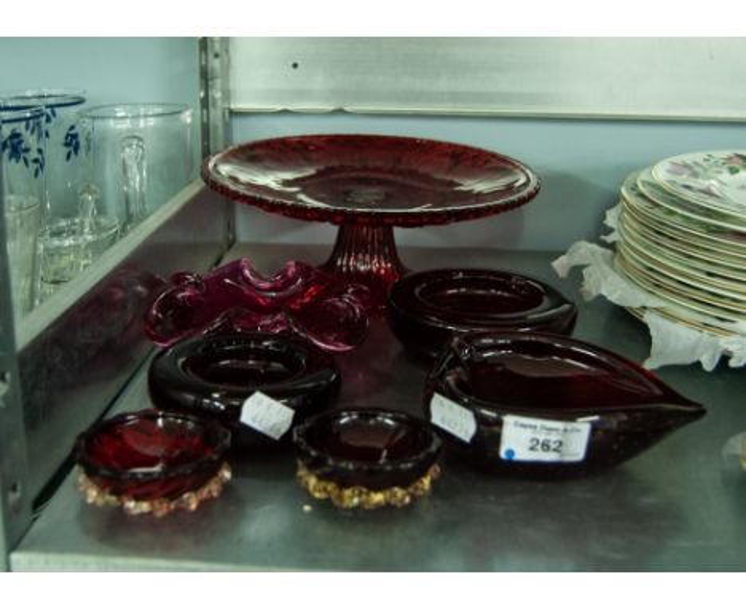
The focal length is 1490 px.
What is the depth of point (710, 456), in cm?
102.7
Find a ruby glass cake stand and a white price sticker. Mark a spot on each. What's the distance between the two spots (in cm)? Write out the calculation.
Ruby glass cake stand: pixel (369, 190), depth ≈ 125.1 cm
White price sticker: pixel (542, 440), depth ≈ 94.6 cm
Offset across the image ≈ 21.4 cm
Depth offset = 125.1 - 94.6 = 30.5 cm
Straight-line distance = sqrt(offset across the image^2 + depth offset^2) = sqrt(21.4^2 + 30.5^2) = 37.3 cm
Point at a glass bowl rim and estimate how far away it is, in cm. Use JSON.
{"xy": [152, 475], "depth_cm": 90.3}
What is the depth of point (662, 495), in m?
0.980
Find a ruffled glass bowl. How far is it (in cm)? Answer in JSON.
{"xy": [262, 305], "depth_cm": 118.0}
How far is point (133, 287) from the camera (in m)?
1.125
